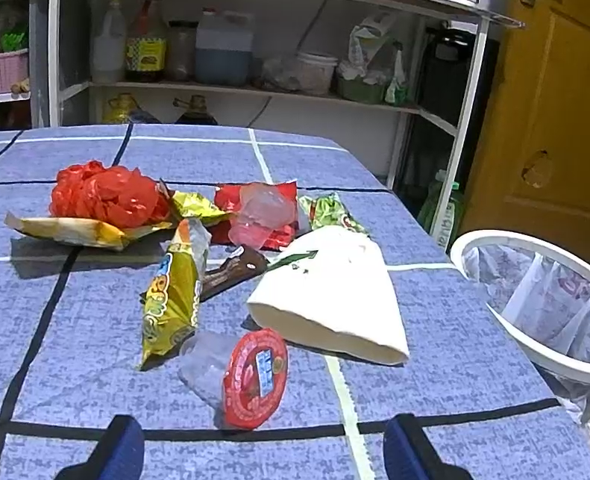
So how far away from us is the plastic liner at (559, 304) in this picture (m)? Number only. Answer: 0.499
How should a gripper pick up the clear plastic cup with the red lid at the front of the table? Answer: Grip it gently around its sides so the thin plastic doesn't get crushed.
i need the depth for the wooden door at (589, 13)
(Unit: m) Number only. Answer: 1.041
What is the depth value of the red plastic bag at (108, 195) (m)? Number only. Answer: 0.288
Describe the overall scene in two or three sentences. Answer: Assorted litter, including crumpled wrappers, a banana peel-like dark scrap and clear plastic cups, lies on a blue surface with dark and pale lines. A lined bin stands to the right, near a brown door. Shelves holding bottles and containers are in the background.
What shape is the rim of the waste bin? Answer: Round, like a ring
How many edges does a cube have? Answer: A cube has twelve edges.
